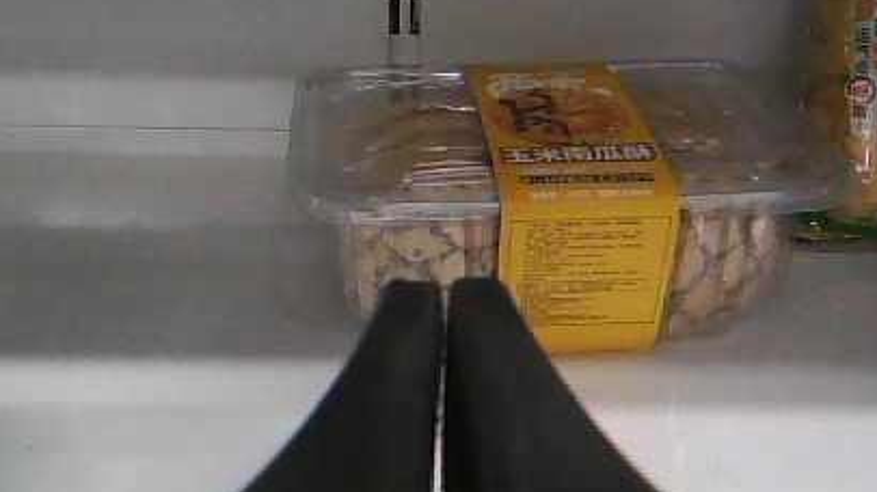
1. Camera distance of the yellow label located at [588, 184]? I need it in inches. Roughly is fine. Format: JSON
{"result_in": 17}
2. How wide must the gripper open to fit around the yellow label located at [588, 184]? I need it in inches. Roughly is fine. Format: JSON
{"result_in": 3}
